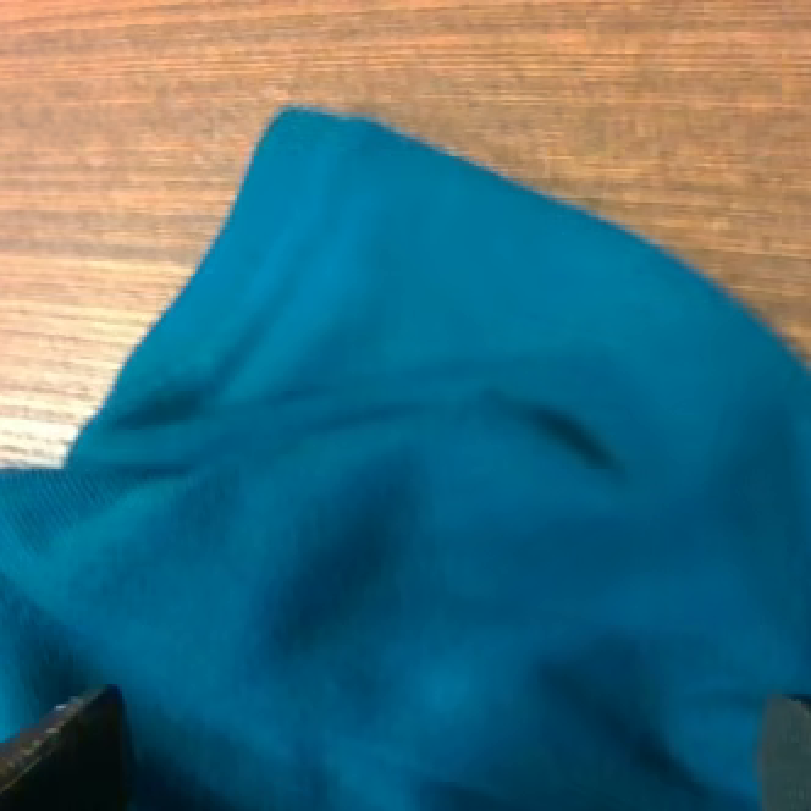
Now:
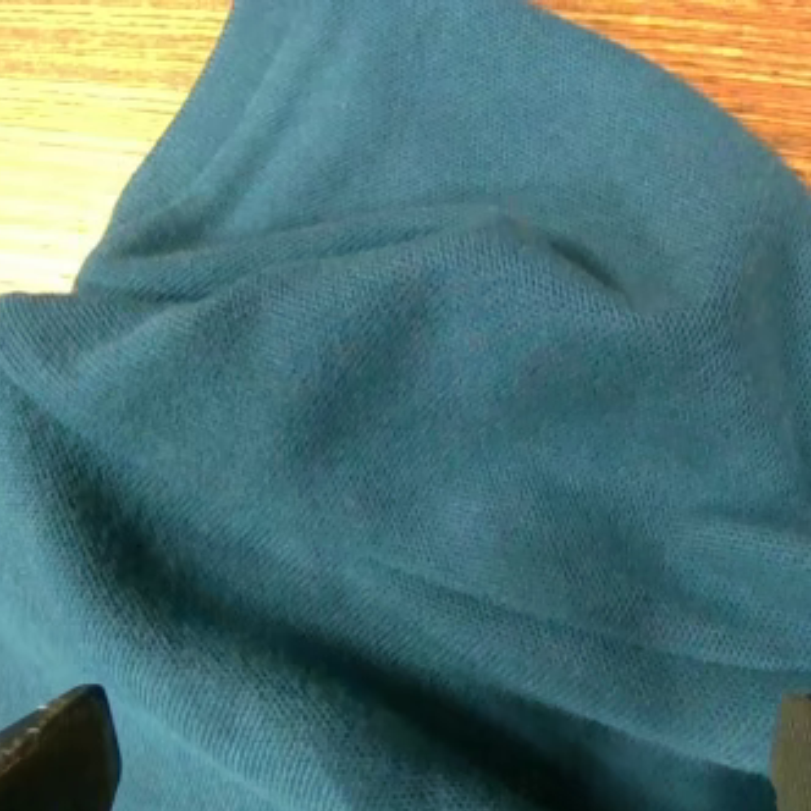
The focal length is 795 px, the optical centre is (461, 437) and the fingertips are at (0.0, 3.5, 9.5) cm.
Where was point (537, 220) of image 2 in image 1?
[528, 392]
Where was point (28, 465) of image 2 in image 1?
out of view
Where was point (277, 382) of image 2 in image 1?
[254, 562]
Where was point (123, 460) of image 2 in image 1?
[95, 644]
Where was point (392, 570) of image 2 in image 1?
[375, 761]
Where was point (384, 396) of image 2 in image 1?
[365, 576]
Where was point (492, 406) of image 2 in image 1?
[478, 585]
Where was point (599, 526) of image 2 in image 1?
[595, 712]
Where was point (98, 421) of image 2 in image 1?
[73, 603]
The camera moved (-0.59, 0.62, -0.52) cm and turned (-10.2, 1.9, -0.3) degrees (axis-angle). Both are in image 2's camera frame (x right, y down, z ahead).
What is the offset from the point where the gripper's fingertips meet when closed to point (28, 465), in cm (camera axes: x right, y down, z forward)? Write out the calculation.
In image 1: out of view, so can't triangulate
Estimated depth ≈ 15.3 cm
Right of the camera = (x - centre x) · depth / focal length = (28 - 461) · 15.3 / 795 = -8.3 cm
Down from the camera = (y - centre y) · depth / focal length = (465 - 437) · 15.3 / 795 = 0.5 cm
Offset = (right, down, depth) - fingertips = (-8.3, 0.5, 15.3) - (0.0, 3.5, 9.5) = (-8.3, -3.0, 5.8) cm
Between the fingers? no
